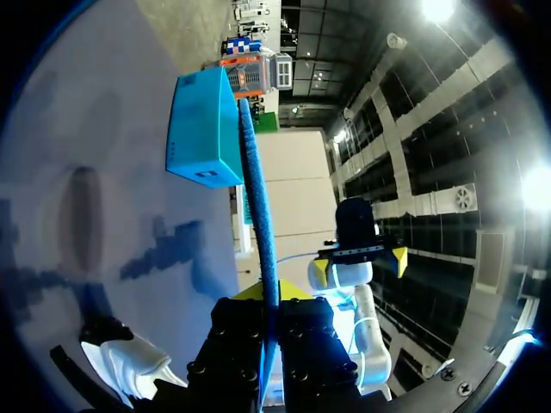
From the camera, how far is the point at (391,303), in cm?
Roughly 455.9 cm from the viewpoint.
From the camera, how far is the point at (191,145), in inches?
14.6 in, roughly.
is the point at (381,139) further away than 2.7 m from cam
Yes.
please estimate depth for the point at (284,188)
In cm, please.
I'd say 251.3 cm.
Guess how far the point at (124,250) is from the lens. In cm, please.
The camera is 21.7 cm from the point at (124,250).
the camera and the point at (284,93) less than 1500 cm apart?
Yes.
